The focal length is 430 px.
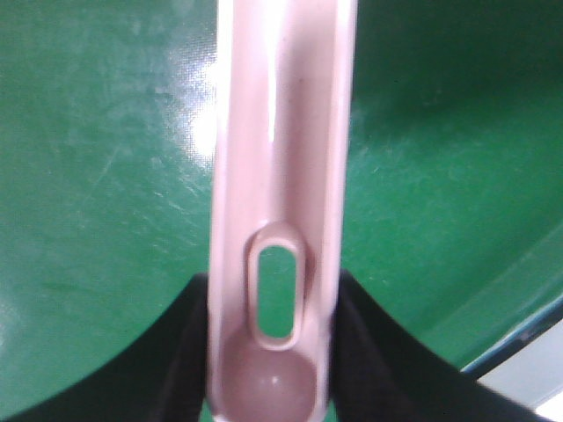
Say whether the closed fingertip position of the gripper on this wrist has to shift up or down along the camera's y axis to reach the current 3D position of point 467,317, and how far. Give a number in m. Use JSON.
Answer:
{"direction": "down", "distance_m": 0.037}

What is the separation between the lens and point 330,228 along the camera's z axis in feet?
0.33

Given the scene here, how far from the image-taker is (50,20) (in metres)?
0.20

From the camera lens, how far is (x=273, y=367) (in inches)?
4.22

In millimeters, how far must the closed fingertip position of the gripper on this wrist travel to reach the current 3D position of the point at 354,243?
111

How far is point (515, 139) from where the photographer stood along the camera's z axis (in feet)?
0.61

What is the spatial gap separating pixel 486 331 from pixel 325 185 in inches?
7.13

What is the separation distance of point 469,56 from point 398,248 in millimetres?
95

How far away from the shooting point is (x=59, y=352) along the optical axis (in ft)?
1.01

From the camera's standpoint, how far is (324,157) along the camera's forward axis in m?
0.10

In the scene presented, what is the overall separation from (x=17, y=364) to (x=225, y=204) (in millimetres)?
311

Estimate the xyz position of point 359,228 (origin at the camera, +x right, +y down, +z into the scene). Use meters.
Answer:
(0.044, 0.018, 0.219)

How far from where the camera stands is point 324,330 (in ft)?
0.28

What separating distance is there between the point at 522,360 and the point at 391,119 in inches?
5.42

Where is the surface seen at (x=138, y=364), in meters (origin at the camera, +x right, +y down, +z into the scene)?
(-0.023, 0.030, 0.076)

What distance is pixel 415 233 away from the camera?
0.21 meters

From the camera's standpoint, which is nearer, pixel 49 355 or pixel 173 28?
pixel 173 28

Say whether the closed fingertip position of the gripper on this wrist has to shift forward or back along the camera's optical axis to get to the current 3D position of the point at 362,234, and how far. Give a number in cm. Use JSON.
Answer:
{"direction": "forward", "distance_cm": 9.9}

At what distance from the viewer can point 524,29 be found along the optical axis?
6.58 inches

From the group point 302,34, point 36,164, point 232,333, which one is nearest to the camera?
point 232,333

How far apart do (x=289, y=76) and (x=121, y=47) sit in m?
0.12

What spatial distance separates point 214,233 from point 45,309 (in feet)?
0.79

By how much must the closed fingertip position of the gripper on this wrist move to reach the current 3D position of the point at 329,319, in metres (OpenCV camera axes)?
(0.013, 0.000, -0.019)

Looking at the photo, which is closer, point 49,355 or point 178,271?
point 178,271

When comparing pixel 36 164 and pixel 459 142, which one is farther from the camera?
pixel 36 164

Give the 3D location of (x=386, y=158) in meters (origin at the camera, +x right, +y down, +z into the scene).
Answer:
(0.053, -0.015, 0.200)

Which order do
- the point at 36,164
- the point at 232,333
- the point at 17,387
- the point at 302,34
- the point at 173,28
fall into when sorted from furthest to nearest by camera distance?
1. the point at 17,387
2. the point at 36,164
3. the point at 173,28
4. the point at 302,34
5. the point at 232,333
